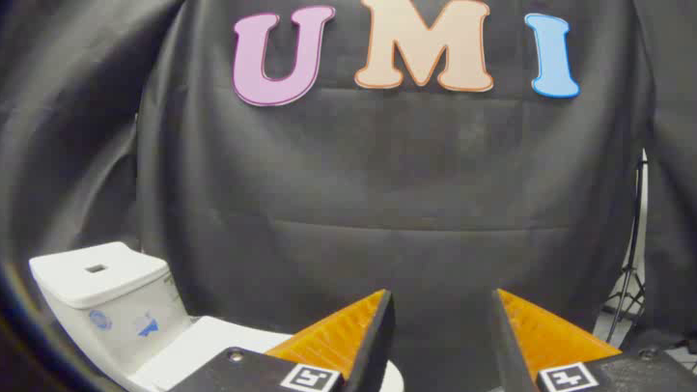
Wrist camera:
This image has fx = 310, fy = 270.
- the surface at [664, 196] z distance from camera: 63 cm
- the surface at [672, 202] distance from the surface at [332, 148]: 112 cm
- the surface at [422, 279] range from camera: 79 cm
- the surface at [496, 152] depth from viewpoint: 75 cm
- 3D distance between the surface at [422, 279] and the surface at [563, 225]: 43 cm
